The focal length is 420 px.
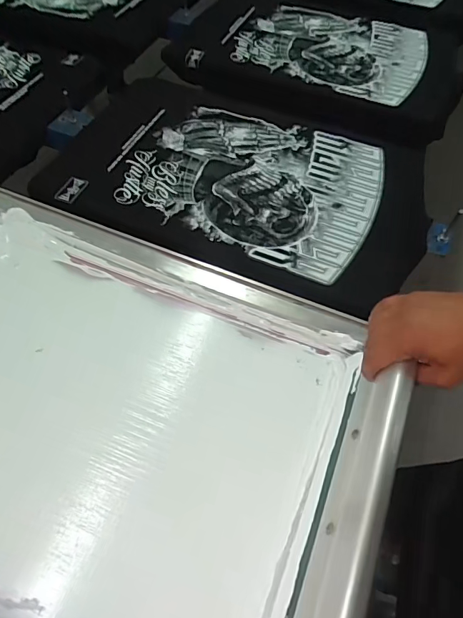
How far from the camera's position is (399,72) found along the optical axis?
0.960 m

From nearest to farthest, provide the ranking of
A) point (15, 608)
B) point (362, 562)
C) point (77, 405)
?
point (362, 562), point (15, 608), point (77, 405)

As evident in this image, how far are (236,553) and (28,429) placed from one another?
0.928 ft

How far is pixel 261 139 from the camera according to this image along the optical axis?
823 mm

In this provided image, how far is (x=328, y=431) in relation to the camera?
1.657ft

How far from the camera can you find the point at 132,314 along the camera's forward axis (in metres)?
0.592

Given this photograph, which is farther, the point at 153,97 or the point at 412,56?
the point at 412,56

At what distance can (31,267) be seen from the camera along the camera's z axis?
2.069ft

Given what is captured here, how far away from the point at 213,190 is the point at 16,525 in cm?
56.2

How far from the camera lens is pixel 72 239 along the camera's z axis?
2.123ft

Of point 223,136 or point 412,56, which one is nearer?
point 223,136

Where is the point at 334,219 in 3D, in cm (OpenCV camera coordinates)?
(17.5, -15.0, 71.2)

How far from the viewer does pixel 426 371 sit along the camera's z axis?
0.400 metres

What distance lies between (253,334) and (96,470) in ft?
0.852

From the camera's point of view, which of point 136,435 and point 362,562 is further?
point 136,435

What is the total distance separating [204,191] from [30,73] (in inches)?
21.15

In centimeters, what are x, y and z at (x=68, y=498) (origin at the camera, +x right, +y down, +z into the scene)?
(-18.0, 21.0, 46.7)

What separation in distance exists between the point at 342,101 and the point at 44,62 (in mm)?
661

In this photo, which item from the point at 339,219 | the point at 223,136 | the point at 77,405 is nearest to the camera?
the point at 77,405

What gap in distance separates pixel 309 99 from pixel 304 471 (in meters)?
0.786

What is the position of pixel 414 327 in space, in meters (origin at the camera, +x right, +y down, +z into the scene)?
(0.165, 0.017, 0.378)

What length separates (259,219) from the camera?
70.3 centimetres

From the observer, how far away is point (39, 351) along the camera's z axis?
21.99 inches
